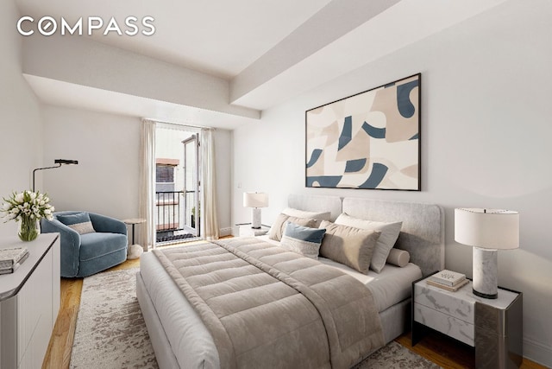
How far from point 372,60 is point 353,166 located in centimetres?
119

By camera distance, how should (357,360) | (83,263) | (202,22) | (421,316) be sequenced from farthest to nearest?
(83,263) → (202,22) → (421,316) → (357,360)

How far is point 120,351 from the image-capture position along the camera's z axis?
197cm

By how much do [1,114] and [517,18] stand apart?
4199 millimetres

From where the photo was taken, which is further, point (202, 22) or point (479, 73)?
point (202, 22)

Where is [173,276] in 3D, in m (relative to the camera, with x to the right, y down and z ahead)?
(-0.79, 0.71, 2.01)

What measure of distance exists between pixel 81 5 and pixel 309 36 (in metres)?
2.34

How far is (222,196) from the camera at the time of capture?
19.4 ft

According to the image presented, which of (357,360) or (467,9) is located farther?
(467,9)

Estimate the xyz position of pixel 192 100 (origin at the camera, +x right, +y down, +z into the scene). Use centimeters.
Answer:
(-130, -130, 405)

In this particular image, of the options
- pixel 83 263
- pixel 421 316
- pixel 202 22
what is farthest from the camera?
pixel 83 263

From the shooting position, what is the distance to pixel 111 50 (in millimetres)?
3369

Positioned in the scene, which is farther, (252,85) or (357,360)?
(252,85)

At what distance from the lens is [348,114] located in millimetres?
3174

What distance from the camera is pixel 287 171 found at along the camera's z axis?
4.26 meters

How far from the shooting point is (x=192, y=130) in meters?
5.55

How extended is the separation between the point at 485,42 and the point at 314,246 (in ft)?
7.37

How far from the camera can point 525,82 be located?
1933mm

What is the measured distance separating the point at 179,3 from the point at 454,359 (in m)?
3.86

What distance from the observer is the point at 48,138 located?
162 inches

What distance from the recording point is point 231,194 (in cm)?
599

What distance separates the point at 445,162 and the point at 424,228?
24.8 inches

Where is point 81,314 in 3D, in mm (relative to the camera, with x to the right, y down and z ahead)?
(-1877, 1249, 2510)
